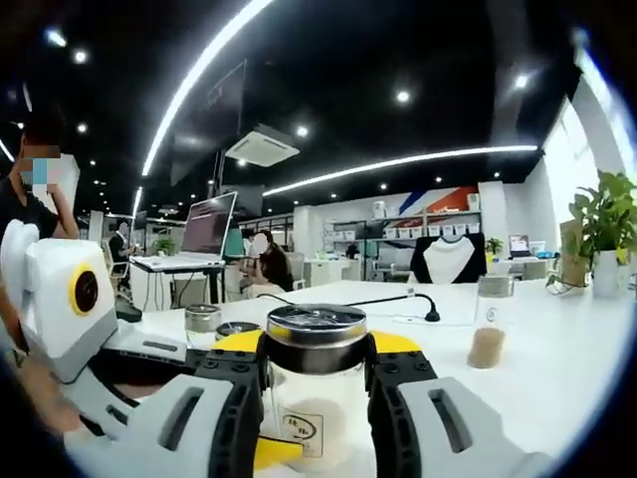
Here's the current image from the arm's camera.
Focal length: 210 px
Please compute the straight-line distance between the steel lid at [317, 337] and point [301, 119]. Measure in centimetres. 337 cm
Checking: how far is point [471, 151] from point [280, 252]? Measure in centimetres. 347 cm
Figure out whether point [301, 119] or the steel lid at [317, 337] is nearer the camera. the steel lid at [317, 337]
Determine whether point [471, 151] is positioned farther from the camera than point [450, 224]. nope
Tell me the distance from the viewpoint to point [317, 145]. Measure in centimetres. 364 cm
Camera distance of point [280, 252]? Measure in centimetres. 218 cm
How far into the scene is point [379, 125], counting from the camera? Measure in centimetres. 295 cm
